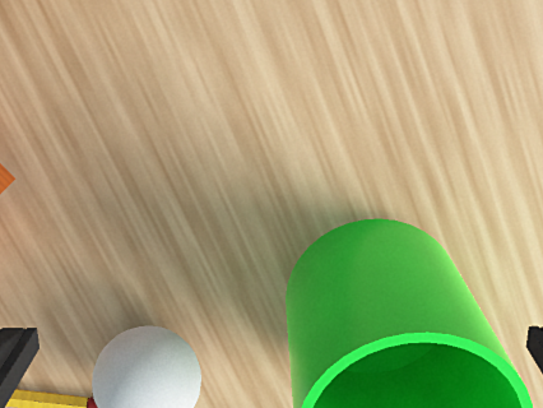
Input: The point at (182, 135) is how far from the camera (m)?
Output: approximately 0.257 m
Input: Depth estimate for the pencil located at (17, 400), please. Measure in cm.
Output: approximately 28.6 cm
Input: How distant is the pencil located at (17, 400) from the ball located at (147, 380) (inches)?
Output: approximately 2.8 in
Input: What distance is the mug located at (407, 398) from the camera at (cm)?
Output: approximately 26.8 cm
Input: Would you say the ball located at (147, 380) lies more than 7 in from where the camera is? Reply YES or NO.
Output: YES
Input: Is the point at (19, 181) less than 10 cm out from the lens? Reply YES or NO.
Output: NO
